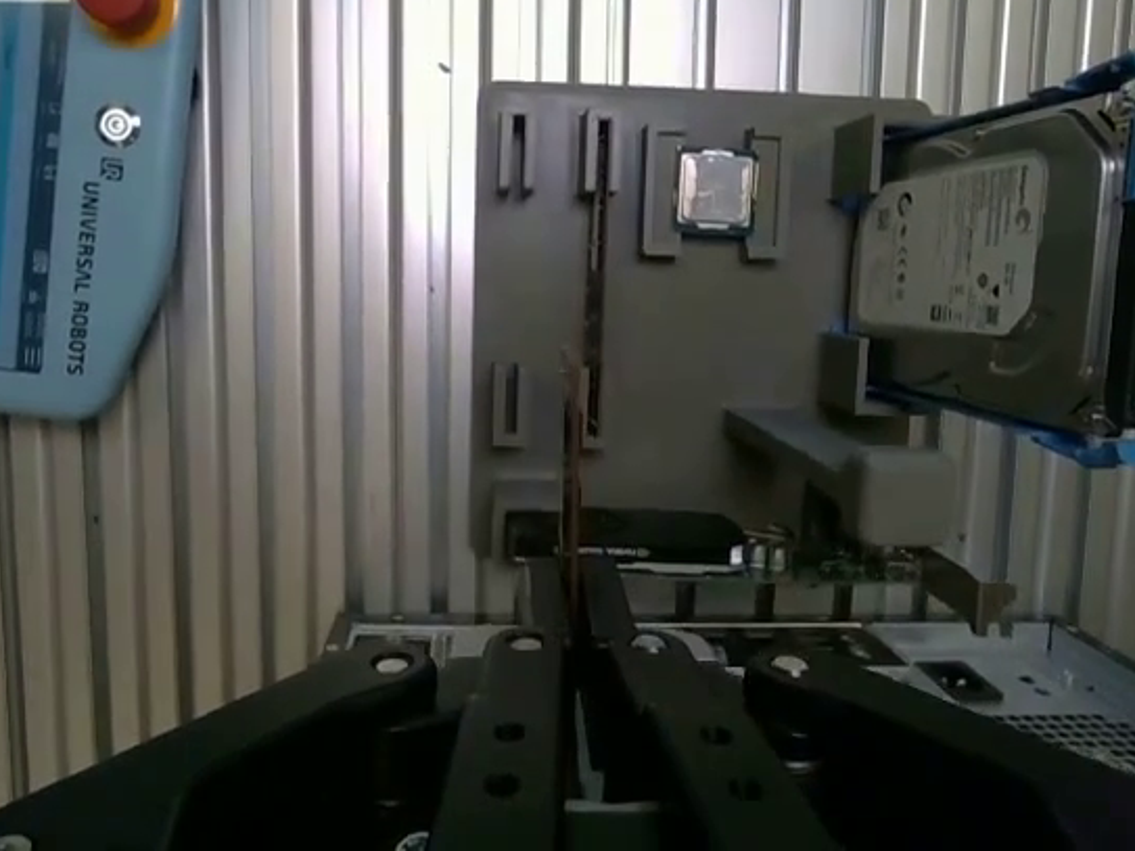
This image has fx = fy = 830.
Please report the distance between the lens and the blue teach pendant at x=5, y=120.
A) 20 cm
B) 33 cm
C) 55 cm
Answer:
B
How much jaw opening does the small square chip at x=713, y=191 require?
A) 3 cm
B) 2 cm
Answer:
A
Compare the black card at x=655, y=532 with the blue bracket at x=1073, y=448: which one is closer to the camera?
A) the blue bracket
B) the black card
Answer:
A
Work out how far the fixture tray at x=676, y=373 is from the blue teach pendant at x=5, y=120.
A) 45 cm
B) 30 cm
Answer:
B
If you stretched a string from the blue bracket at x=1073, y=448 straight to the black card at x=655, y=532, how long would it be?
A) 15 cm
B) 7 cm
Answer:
A
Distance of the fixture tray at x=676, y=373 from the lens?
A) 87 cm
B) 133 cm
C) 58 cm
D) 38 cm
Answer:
D
